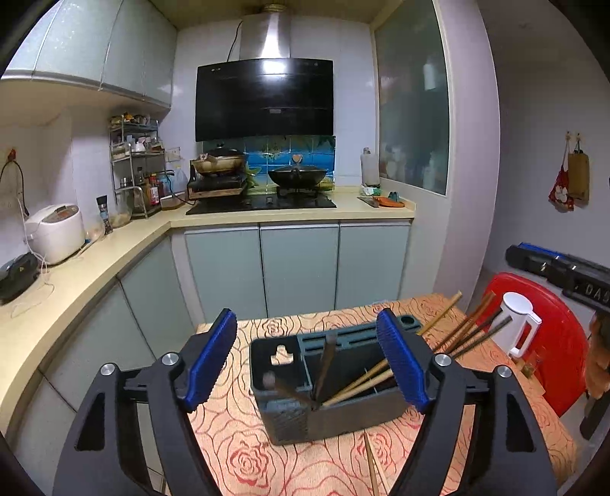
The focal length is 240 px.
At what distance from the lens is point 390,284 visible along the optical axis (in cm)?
123.5

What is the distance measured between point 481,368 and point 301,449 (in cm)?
37.6

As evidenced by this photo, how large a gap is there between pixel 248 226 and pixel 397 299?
3.015 ft

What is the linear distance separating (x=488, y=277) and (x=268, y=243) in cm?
220.6

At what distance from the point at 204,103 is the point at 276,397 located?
149.8 cm

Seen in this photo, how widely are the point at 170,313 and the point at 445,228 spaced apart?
126.5 cm

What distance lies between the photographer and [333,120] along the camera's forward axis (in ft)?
4.146

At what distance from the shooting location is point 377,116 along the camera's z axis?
136.0cm

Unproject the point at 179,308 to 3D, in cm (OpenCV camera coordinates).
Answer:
(-63.5, 28.2, 105.4)

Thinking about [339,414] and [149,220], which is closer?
[339,414]

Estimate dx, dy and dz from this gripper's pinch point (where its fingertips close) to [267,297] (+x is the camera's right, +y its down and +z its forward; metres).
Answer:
(-0.191, 0.190, 1.047)

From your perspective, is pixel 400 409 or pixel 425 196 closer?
pixel 400 409

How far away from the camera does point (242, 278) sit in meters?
1.120

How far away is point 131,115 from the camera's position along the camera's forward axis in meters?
0.855

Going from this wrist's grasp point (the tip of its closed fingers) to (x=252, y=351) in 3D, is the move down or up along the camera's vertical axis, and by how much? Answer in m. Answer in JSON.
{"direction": "down", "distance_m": 0.072}

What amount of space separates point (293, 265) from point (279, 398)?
3.062 feet

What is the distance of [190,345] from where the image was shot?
82mm

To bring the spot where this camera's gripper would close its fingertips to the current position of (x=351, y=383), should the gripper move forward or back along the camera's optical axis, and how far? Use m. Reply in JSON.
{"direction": "forward", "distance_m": 0.140}

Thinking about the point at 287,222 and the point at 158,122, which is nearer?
the point at 287,222

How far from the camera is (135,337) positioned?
62.1 centimetres

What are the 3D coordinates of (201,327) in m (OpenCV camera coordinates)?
(-0.237, 0.171, 0.485)

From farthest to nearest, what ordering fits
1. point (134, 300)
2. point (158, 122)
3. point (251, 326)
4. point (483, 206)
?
1. point (158, 122)
2. point (483, 206)
3. point (134, 300)
4. point (251, 326)

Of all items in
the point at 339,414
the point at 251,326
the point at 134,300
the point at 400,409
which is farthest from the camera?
the point at 134,300

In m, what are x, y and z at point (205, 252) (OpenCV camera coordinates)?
(-0.469, -0.005, 1.044)

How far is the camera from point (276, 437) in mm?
234

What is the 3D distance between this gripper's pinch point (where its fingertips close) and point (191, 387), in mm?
79

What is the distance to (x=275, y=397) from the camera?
188 millimetres
